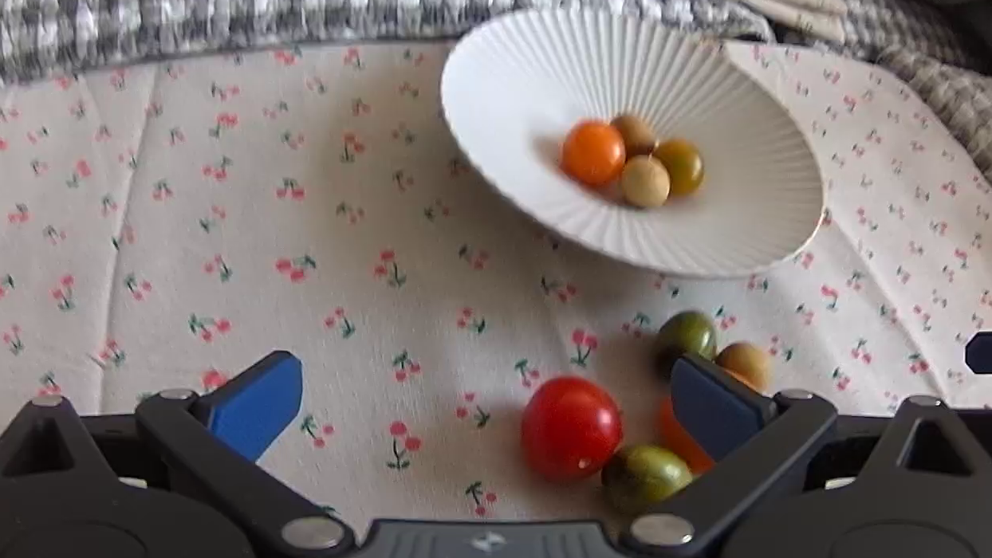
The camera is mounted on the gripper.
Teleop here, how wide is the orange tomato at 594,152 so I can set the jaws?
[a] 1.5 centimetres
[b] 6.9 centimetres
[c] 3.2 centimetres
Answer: c
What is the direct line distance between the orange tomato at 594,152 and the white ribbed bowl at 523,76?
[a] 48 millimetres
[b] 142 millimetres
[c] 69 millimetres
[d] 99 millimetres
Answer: c
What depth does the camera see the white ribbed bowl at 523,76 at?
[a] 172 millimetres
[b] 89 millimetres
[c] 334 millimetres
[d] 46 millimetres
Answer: c
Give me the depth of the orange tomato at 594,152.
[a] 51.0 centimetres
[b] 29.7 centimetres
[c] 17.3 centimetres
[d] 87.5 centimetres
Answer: b
